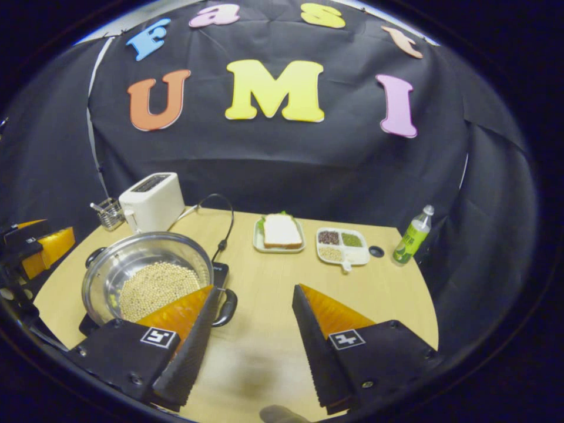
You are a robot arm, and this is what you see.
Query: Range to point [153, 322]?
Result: I'd estimate 6.8 centimeters.
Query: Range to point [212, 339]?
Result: I'd estimate 26.4 centimeters.
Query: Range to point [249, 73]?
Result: I'd estimate 50.1 centimeters.
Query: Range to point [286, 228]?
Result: I'd estimate 55.7 centimeters.
